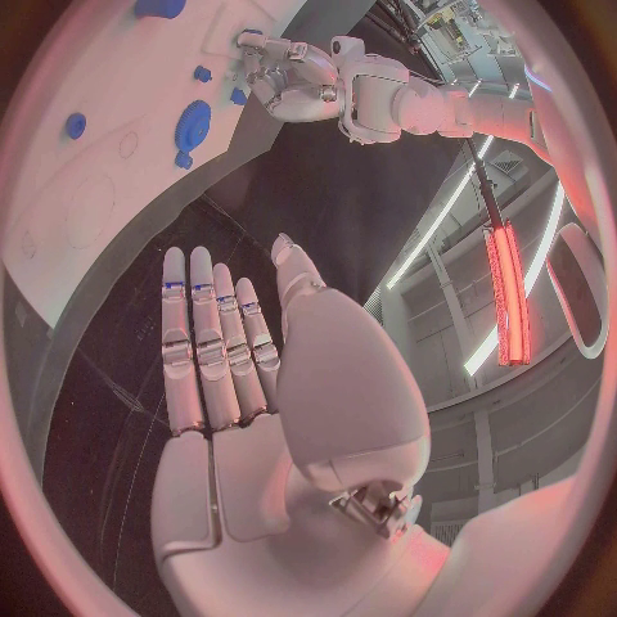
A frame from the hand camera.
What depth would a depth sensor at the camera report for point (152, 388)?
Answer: Point (152, 388) sits about 0.51 m away.
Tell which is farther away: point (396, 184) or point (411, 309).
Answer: Farther: point (411, 309)
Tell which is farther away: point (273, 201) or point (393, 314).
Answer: Point (393, 314) is more distant.
